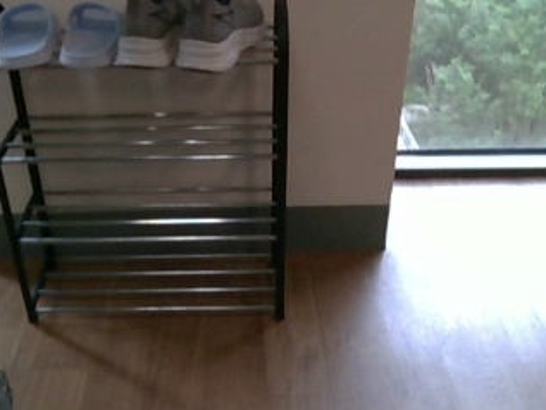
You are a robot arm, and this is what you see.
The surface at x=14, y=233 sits 1.29 m from the camera.
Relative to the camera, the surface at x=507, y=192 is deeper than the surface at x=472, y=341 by 0.50 m.
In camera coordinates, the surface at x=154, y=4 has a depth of 1.06 m.
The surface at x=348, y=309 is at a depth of 1.31 m.
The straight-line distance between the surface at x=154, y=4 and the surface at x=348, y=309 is 0.65 m.
